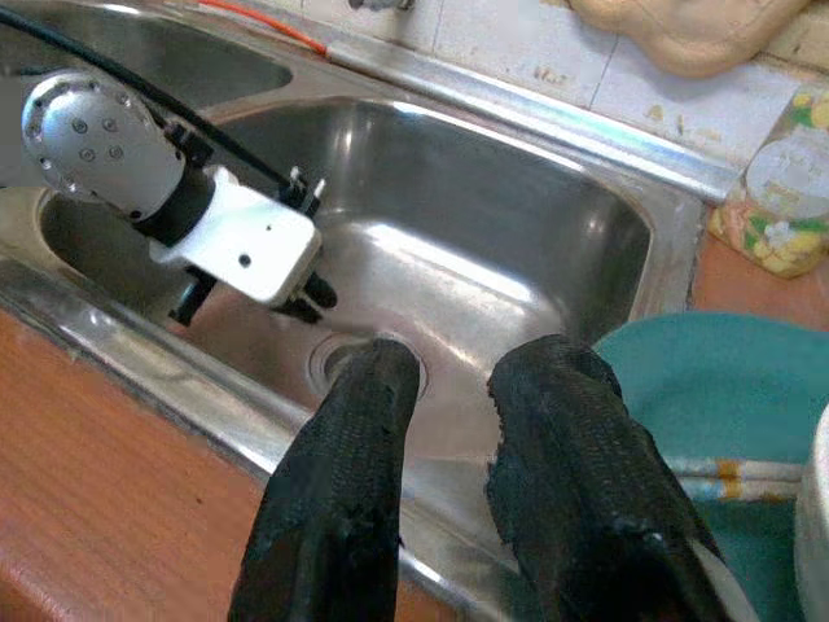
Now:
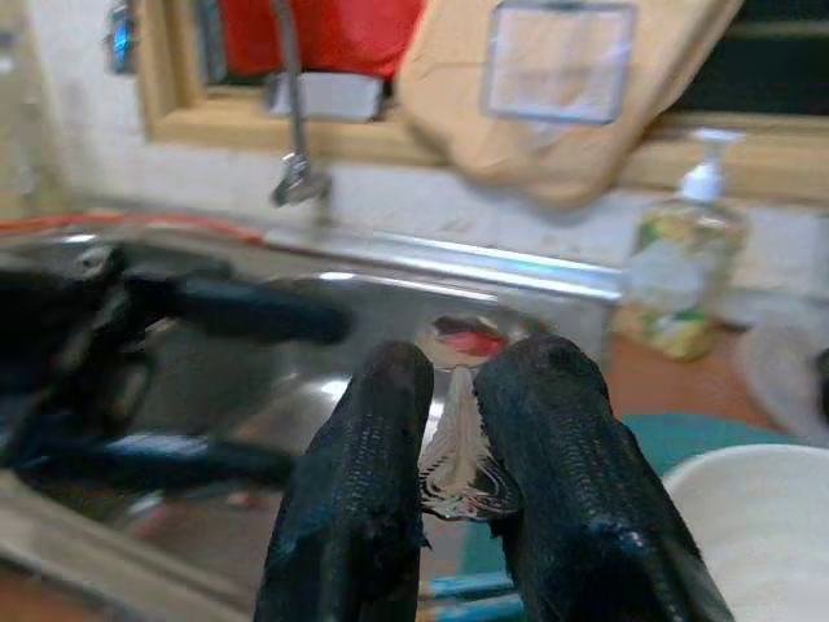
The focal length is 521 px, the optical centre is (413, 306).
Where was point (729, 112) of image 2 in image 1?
out of view
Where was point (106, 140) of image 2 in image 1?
out of view
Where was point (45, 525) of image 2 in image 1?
[85, 303]
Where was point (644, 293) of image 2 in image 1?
[760, 192]
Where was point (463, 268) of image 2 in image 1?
[547, 127]
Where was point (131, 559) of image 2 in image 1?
[174, 357]
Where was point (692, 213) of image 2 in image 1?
out of view
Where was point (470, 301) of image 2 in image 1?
[551, 164]
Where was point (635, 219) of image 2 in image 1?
[769, 105]
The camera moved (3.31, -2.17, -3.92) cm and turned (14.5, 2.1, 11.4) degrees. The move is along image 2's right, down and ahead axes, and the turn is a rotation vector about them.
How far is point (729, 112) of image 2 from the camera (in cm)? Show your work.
Same point in image 1: out of view, so can't triangulate
Estimated depth ≈ 53.1 cm
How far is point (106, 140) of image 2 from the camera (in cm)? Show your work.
Same point in image 1: out of view, so can't triangulate
Estimated depth ≈ 80.4 cm
